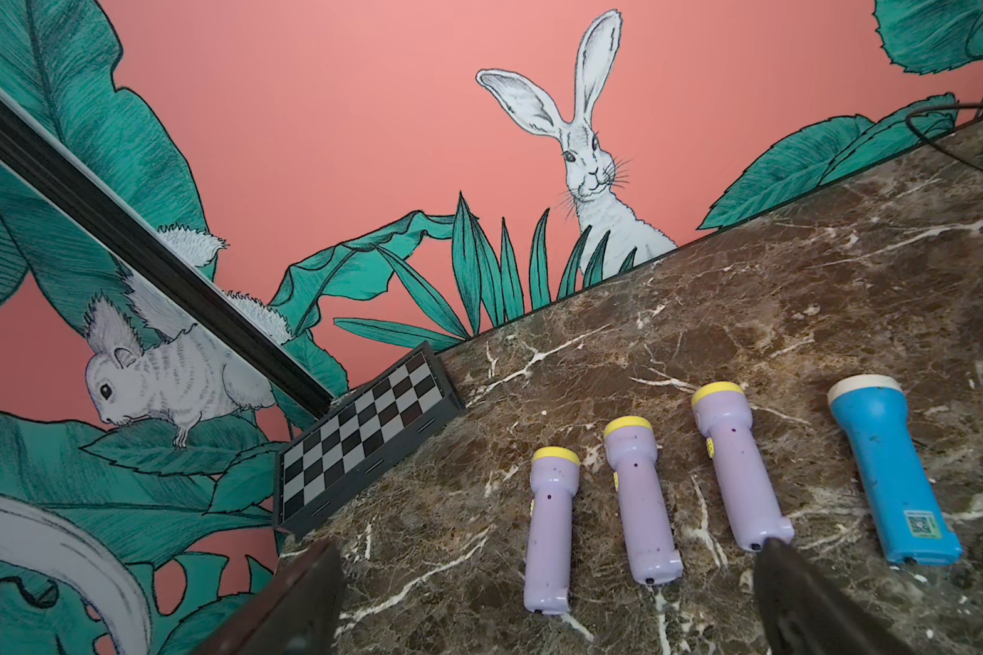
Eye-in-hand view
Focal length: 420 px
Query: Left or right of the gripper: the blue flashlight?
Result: Right!
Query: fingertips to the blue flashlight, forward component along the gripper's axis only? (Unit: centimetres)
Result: Looks like 14.9cm.
